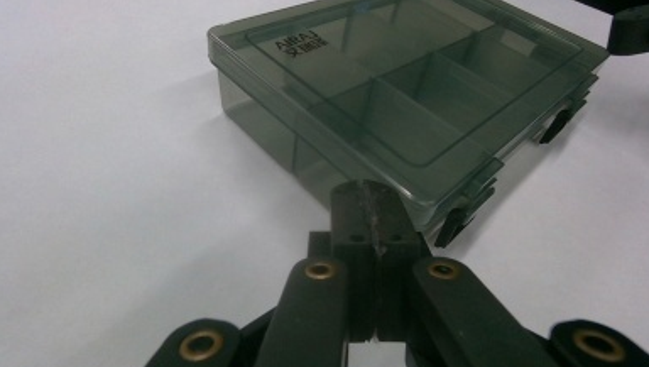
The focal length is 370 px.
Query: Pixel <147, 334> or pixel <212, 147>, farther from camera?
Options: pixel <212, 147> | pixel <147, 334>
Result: pixel <212, 147>
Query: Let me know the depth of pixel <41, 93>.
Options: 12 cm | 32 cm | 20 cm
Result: 20 cm
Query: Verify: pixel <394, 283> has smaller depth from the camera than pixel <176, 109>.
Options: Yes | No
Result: Yes
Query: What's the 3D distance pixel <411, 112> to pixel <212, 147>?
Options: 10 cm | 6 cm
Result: 10 cm
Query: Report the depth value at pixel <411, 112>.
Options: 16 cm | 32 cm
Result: 16 cm
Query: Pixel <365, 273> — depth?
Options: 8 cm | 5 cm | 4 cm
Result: 8 cm
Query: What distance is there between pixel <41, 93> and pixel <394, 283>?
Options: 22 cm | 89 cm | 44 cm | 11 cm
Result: 22 cm
